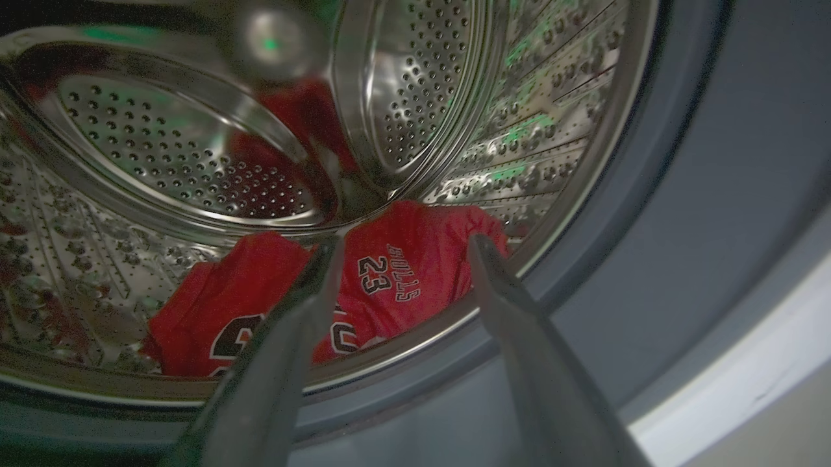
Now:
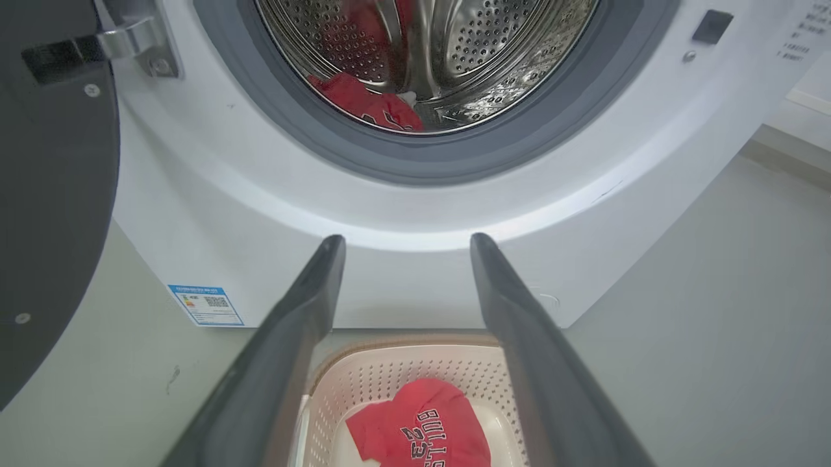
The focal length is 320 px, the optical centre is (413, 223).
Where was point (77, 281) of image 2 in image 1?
out of view
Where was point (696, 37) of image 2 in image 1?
out of view
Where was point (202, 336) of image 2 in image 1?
out of view
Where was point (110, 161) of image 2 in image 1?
out of view
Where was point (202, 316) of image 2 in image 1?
out of view
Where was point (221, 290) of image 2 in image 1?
out of view
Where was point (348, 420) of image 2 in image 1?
out of view
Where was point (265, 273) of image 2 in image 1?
out of view
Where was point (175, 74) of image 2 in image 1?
out of view
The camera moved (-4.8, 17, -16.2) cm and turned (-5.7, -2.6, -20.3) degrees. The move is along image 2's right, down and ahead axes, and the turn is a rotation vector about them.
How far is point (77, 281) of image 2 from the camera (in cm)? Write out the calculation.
Match in image 1: out of view, so can't triangulate
Estimated depth ≈ 21.8 cm
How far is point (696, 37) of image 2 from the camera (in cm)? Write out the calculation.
Match in image 1: out of view, so can't triangulate
Estimated depth ≈ 23.4 cm
